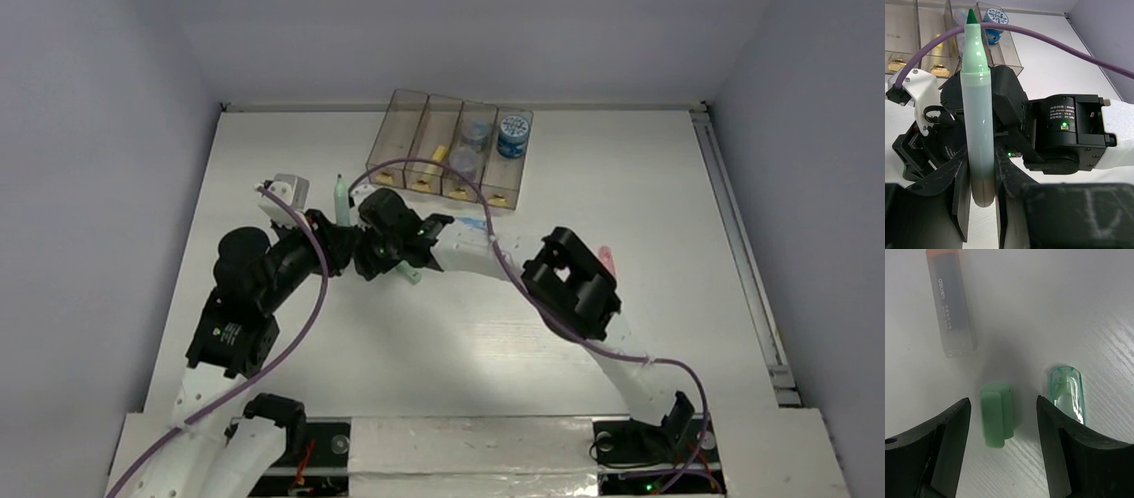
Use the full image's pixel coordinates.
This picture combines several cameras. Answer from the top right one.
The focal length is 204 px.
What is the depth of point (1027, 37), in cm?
66.4
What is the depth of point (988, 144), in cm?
10.4
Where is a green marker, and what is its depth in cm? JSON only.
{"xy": [977, 103], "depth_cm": 9.3}
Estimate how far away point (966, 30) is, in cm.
8.6
